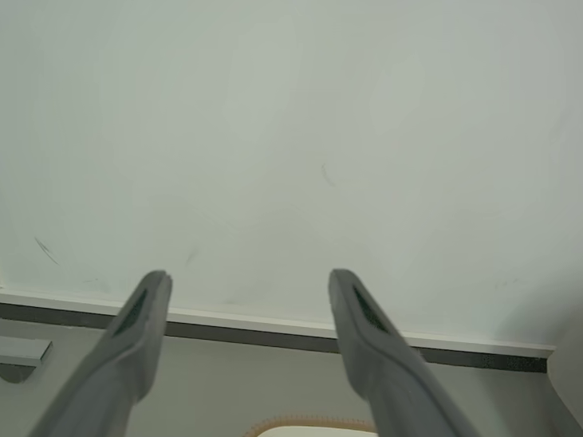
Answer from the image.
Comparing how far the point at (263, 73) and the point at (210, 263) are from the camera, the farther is the point at (210, 263).
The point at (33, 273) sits 25.7 inches from the camera.
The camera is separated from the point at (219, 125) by 22.4 inches.
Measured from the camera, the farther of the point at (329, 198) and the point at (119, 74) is the point at (329, 198).
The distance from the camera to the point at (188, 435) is 22.0 inches.
